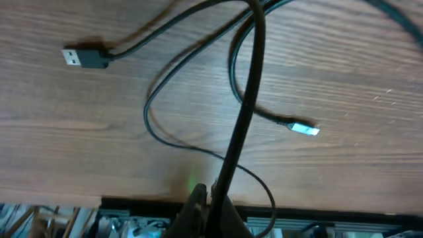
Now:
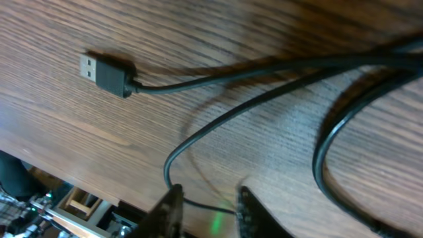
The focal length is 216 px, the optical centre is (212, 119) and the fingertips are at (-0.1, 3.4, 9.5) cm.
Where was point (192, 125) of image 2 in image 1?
[153, 89]
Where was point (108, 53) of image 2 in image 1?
[81, 42]
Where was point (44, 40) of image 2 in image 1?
[30, 54]
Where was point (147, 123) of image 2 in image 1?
[121, 99]
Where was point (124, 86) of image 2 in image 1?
[101, 60]
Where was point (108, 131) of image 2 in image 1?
[87, 120]
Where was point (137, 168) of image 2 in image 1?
[116, 148]
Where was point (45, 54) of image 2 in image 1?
[29, 65]
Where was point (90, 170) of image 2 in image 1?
[68, 174]
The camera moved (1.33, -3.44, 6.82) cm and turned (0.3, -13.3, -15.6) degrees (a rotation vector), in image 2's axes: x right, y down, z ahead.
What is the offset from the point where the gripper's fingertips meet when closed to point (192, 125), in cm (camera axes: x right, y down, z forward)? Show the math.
Match in image 1: (153, 89)
Lens distortion: small
Corrected for the turn = (153, 89) rotated by (-0.3, 13.3, 15.6) degrees = (214, 83)
Parallax in y = 83 - 125 = -42 px
Pixels from centre = 83 - 119 = -36 px
Depth = (focal length * move down - pixels from centre * move ahead) / parallax = (216 * (-3.44) - (-36) * 6.82) / (-42) = (-743.04 - (-245.52)) / (-42) = -497.52 / (-42) = 11.8 cm
Right of the camera = (x - centre x) * depth / focal length = (192 - 212) * 11.8 / 216 = -1.1 cm
Down from the camera = (y - centre y) * depth / focal length = (125 - 119) * 11.8 / 216 = 0.3 cm
Offset = (right, down, depth) - fingertips = (-1.1, 0.3, 11.8) - (-0.1, 3.4, 9.5) = (-1.0, -3.1, 2.3) cm
Would closing now pinch that exact spot? no
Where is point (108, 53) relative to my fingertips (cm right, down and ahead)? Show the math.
Match in image 1: (81, 42)
Lens distortion: small
Corrected for the turn = (81, 42) rotated by (-0.3, 13.3, 15.6) degrees = (164, 27)
Parallax in x = 164 - 108 = 56 px
Pixels from centre = 164 - 212 = -48 px
Depth = (focal length * move right - pixels from centre * move ahead) / parallax = (216 * 1.33 - (-48) * 6.82) / 56 = (287.28 - (-327.36)) / 56 = 614.64 / 56 = 11.0 cm
Right of the camera = (x - centre x) * depth / focal length = (108 - 212) * 11.0 / 216 = -5.3 cm
Down from the camera = (y - centre y) * depth / focal length = (53 - 119) * 11.0 / 216 = -3.4 cm
Offset = (right, down, depth) - fingertips = (-5.3, -3.4, 11.0) - (-0.1, 3.4, 9.5) = (-5.2, -6.8, 1.5) cm
Would closing now pinch that exact spot? no
